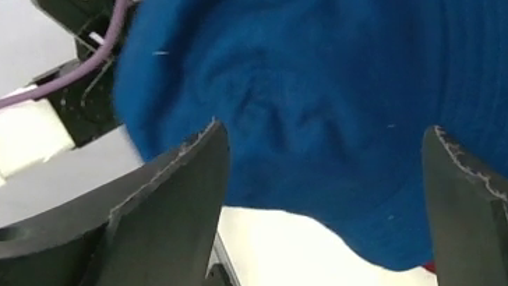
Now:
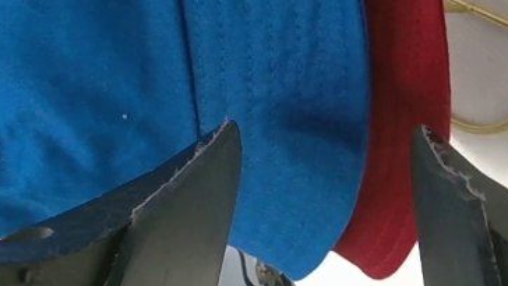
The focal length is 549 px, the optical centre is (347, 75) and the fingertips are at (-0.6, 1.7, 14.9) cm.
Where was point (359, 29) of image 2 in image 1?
out of view
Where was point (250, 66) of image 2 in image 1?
[482, 109]
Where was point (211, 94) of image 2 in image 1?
[451, 122]
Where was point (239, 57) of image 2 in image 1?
[477, 102]
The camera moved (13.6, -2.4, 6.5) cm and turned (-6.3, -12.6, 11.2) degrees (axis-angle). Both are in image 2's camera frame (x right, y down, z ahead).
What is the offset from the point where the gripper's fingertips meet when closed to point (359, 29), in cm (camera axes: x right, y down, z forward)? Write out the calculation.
In image 1: out of view, so can't triangulate
Estimated depth ≈ 14.8 cm
Right of the camera = (x − centre x) × depth ÷ focal length = (359 − 347) × 14.8 ÷ 549 = 0.3 cm
Down from the camera = (y − centre y) × depth ÷ focal length = (29 − 75) × 14.8 ÷ 549 = -1.2 cm
Offset = (right, down, depth) − fingertips = (0.3, -1.2, 14.8) − (-0.6, 1.7, 14.9) = (0.9, -2.9, -0.1) cm
Between the fingers? no
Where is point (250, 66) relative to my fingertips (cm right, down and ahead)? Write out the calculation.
In image 1: (482, 109)
Lens distortion: small
Corrected for the turn = (482, 109) rotated by (6.3, 12.6, -11.2) degrees = (618, 7)
Shift in x = 618 − 250 = 368 px
Pixels from centre = 618 − 347 = 271 px
Depth = (focal length × move right − pixels from centre × move ahead) ÷ shift = (549 × 13.6 − 271 × 6.5) ÷ 368 = (7466.4 − 1761.5) ÷ 368 = 5704.9 ÷ 368 = 15.5 cm
Right of the camera = (x − centre x) × depth ÷ focal length = (250 − 347) × 15.5 ÷ 549 = -2.7 cm
Down from the camera = (y − centre y) × depth ÷ focal length = (66 − 75) × 15.5 ÷ 549 = -0.3 cm
Offset = (right, down, depth) − fingertips = (-2.7, -0.3, 15.5) − (-0.6, 1.7, 14.9) = (-2.1, -2.0, 0.6) cm
Between the fingers? no
